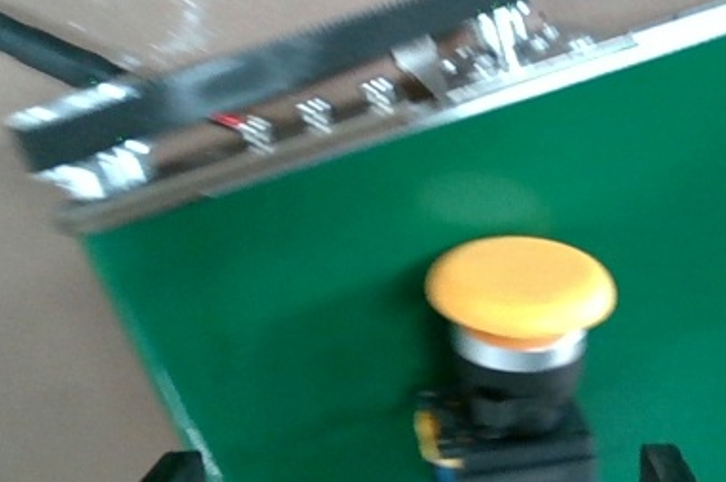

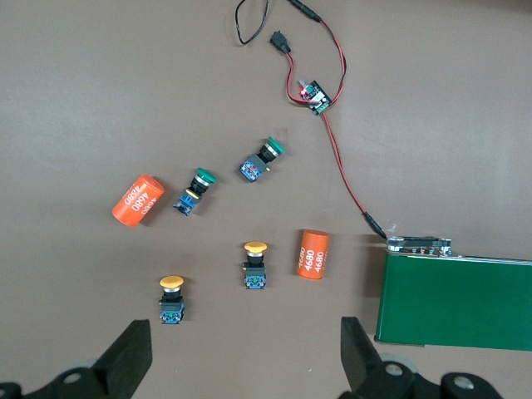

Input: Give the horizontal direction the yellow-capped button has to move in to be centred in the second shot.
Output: right
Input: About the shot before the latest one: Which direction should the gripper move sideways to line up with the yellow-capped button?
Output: right
